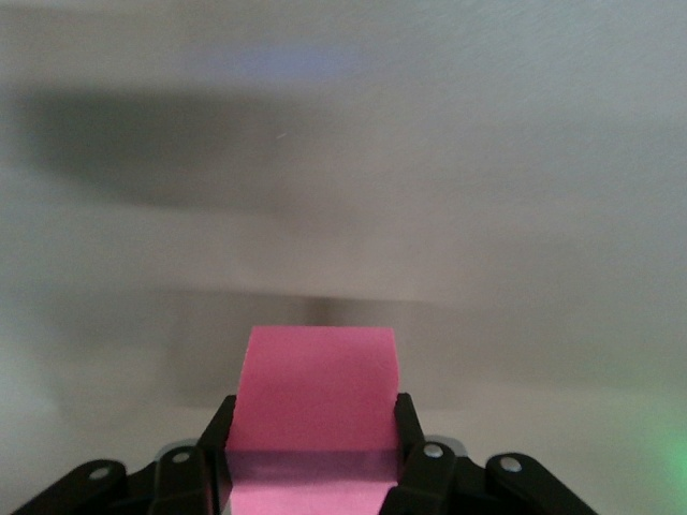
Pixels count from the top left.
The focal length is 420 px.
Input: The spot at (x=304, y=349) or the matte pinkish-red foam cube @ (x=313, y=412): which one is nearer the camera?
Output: matte pinkish-red foam cube @ (x=313, y=412)
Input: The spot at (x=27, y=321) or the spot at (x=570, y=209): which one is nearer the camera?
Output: spot at (x=570, y=209)
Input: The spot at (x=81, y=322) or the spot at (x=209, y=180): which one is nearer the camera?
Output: spot at (x=209, y=180)
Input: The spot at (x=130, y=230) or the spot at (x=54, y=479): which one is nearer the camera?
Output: spot at (x=130, y=230)
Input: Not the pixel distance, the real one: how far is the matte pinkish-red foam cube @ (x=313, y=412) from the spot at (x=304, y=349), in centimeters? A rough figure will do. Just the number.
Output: 3
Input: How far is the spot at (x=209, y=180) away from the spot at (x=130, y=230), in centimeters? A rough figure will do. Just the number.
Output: 5
